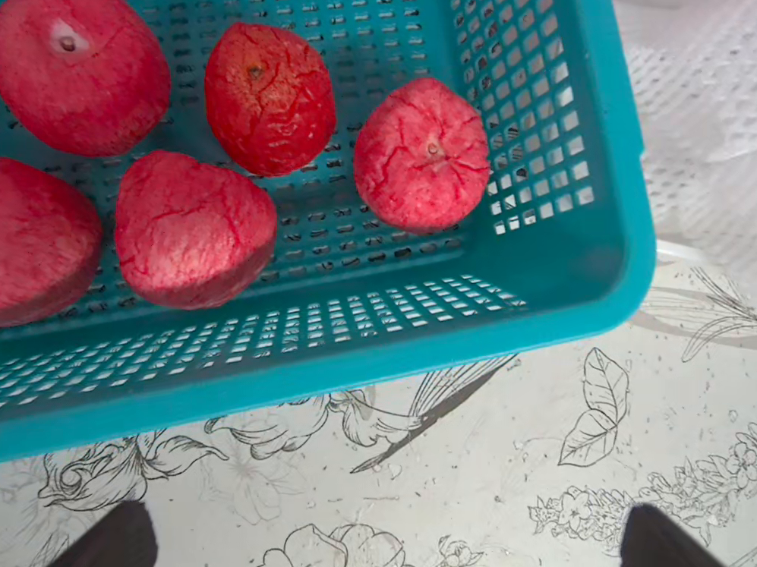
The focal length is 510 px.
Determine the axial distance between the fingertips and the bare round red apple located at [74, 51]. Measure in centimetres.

Looks like 16.9 centimetres.

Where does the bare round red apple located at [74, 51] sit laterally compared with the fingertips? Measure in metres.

From here, 0.136 metres to the left.

